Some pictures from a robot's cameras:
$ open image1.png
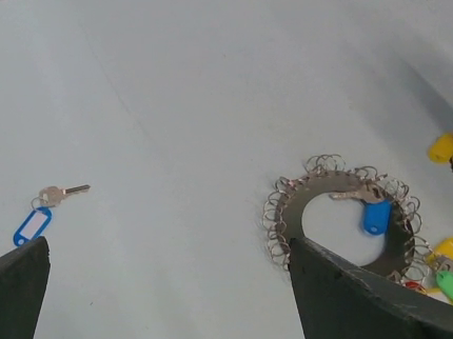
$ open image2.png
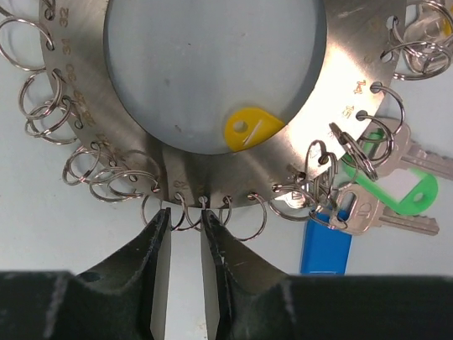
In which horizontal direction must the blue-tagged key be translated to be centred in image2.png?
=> left
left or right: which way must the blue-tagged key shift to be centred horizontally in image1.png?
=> left
